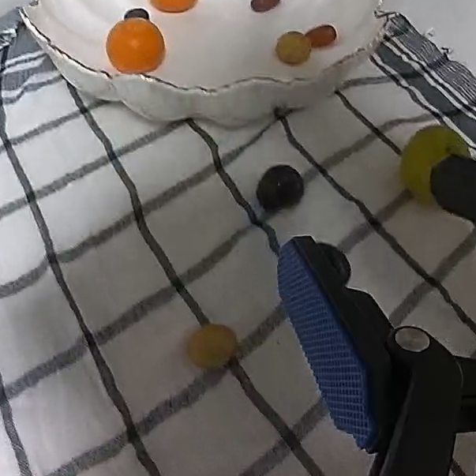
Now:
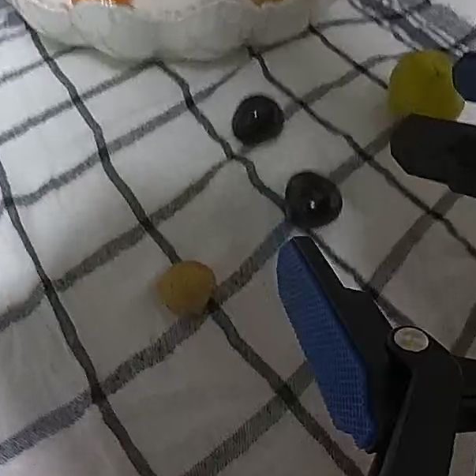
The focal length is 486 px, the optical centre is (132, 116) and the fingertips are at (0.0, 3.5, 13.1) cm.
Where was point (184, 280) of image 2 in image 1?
[210, 340]
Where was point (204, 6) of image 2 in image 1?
[238, 85]
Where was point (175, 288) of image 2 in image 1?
[202, 348]
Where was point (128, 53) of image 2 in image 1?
[162, 117]
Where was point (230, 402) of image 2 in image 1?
[244, 446]
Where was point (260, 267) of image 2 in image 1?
[276, 326]
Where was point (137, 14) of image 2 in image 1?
[175, 87]
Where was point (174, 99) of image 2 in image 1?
[204, 160]
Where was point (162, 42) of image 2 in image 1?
[196, 110]
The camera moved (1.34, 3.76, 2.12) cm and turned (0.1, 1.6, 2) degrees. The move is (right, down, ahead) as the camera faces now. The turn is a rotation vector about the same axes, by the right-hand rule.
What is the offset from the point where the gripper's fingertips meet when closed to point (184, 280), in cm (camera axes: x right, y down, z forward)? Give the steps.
In image 1: (210, 340)
Lens distortion: too large to triangulate
Depth ≈ 18.3 cm
Right of the camera ≈ 2.1 cm
Down from the camera ≈ 6.5 cm
From the fingertips = (right, down, depth) − fingertips = (2.1, 6.5, 18.3) − (0.0, 3.5, 13.1) = (2.1, 3.0, 5.2) cm
Is that point where the fingertips would close? no
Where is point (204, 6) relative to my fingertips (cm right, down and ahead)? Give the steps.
In image 1: (238, 85)
Lens distortion: small
Without the rotation = (238, 85) rotated by (-0.1, -1.6, -2) degrees = (223, 83)
Shift in y = 83 − 6 = 77 px
Pixels from centre = 83 − 116 = -33 px
Depth = (focal length × move down − pixels from centre × move ahead) ÷ shift = (486 × 3.76 − (-33) × 2.12) ÷ 77 = (1827.36 − (-69.96)) ÷ 77 = 1897.32 ÷ 77 = 24.6 cm
Right of the camera ≈ 3.8 cm
Down from the camera ≈ -5.7 cm
From the fingertips = (right, down, depth) − fingertips = (3.8, -5.7, 24.6) − (0.0, 3.5, 13.1) = (3.8, -9.2, 11.5) cm
Is that point where the fingertips would close? no
